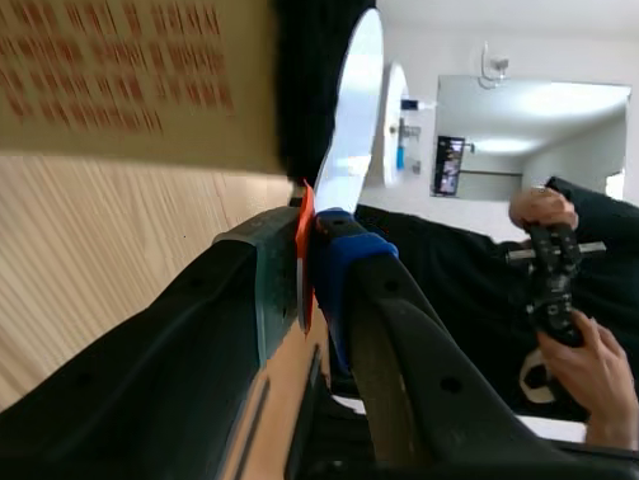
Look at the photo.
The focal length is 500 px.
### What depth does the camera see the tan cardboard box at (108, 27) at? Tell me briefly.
Measured from the camera, the tan cardboard box at (108, 27) is 11.6 cm away.

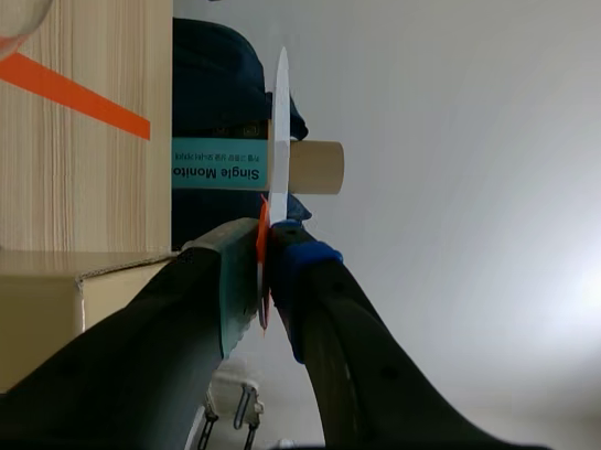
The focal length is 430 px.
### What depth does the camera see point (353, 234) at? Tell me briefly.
Measured from the camera, point (353, 234) is 139.1 cm away.

